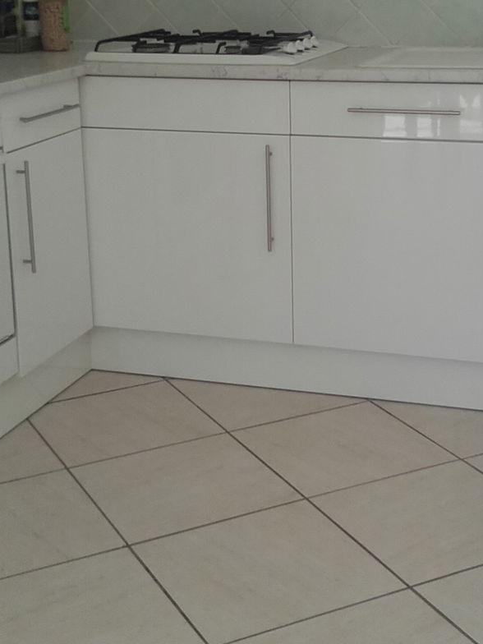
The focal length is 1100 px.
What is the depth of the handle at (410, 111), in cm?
266.8
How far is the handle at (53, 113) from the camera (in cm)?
272.7
